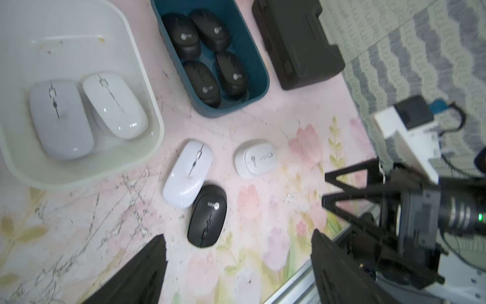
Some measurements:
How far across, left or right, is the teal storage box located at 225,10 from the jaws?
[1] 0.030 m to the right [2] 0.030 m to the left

[2] 0.030 m to the left

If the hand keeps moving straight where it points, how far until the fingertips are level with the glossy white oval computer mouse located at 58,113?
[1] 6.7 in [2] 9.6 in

[1] 6.7 in

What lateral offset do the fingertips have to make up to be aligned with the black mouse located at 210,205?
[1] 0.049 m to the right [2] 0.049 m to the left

[2] 0.049 m to the left

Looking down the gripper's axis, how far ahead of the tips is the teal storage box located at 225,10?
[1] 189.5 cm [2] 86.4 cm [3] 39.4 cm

[3] 39.4 cm

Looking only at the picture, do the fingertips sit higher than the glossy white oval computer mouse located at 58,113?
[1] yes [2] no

[2] no

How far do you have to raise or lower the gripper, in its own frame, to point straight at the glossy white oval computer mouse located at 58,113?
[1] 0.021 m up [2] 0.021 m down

[1] 0.021 m up

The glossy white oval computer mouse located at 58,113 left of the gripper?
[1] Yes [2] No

[1] Yes

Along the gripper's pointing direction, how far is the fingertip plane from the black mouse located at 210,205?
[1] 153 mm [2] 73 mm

[1] 153 mm

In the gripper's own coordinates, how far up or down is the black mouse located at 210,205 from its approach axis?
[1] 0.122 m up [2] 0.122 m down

[2] 0.122 m down

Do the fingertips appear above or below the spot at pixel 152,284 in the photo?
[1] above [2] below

[1] above

